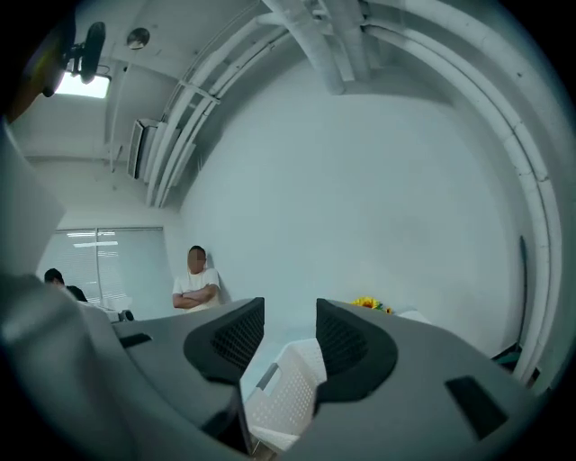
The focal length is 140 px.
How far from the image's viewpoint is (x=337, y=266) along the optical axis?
661mm

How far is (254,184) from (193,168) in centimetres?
140.4

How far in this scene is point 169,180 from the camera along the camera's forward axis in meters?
1.469

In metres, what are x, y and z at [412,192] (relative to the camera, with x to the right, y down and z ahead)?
(0.549, -0.166, 0.468)

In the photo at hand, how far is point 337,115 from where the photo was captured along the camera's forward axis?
622 mm

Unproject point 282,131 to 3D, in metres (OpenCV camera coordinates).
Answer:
(-0.045, -0.674, 0.820)

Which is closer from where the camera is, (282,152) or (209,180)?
(282,152)

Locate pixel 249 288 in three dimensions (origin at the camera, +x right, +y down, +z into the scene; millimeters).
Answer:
(-316, 478, 1030)

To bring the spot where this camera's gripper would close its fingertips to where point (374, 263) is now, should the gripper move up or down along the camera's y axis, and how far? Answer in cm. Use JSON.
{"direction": "down", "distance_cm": 10.5}

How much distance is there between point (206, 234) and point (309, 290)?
49.42 inches

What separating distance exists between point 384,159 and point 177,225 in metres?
2.709

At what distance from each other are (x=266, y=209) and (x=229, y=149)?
31.26 inches

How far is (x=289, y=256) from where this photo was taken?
32.14 inches

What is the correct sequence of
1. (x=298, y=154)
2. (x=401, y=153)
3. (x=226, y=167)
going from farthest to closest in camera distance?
(x=226, y=167) > (x=298, y=154) > (x=401, y=153)

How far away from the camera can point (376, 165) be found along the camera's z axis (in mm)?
546

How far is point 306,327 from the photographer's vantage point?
760 mm

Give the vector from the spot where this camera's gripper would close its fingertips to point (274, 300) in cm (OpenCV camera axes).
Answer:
(-9.0, 44.5, 78.6)

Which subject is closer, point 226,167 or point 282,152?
point 282,152

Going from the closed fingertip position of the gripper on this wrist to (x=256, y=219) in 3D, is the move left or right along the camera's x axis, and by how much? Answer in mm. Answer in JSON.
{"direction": "left", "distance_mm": 220}

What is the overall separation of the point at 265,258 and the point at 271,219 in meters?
0.277

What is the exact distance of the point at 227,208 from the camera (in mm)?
1152

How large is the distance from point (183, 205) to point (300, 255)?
2.153m

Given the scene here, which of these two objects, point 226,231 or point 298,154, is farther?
point 226,231

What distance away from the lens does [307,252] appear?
0.753m

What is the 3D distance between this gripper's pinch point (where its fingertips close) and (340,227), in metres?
0.610

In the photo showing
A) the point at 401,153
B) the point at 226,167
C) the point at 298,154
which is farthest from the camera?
the point at 226,167

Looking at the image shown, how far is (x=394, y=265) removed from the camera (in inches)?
20.38
